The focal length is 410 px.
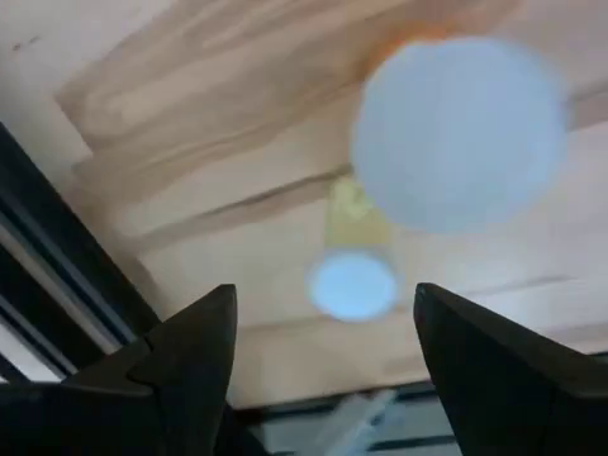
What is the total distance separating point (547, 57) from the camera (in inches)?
5.46

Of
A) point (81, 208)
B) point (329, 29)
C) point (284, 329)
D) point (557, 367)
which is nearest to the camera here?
point (557, 367)

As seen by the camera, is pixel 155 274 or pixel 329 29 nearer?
pixel 329 29

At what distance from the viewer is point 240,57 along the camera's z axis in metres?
0.148

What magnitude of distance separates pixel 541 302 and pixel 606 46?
0.113 m

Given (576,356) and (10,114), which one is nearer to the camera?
(576,356)

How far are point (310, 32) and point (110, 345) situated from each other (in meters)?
0.191

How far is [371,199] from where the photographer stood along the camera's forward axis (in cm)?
10.1

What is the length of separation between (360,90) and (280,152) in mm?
40

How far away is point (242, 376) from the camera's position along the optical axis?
254 mm

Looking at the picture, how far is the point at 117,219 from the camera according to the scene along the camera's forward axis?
195 mm

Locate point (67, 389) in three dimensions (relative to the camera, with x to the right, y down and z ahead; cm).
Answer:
(-2.3, 1.6, 3.8)

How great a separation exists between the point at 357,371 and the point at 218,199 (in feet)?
0.432

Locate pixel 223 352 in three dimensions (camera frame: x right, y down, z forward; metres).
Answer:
(-0.018, 0.028, 0.090)

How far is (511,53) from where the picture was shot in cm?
8.4

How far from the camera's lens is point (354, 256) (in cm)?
12.0

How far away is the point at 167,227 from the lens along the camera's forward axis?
194 millimetres

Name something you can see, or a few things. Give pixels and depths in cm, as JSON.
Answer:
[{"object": "small yellow bottle", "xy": [354, 281], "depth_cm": 12.3}]
